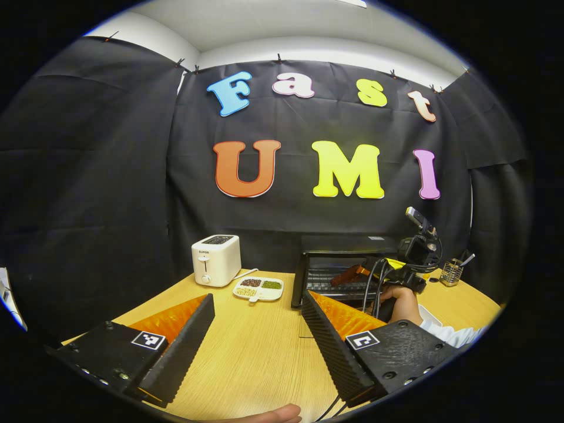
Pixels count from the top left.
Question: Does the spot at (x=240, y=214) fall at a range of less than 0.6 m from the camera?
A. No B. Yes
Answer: A. No

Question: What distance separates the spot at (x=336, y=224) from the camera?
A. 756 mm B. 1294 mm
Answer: A. 756 mm

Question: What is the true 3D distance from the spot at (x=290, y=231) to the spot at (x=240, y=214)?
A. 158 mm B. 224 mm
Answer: B. 224 mm

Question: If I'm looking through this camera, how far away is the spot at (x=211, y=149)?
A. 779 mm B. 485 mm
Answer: A. 779 mm

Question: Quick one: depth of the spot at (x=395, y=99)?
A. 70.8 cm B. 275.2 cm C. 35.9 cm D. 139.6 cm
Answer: A. 70.8 cm

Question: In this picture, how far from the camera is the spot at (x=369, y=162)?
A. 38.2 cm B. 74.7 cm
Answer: B. 74.7 cm

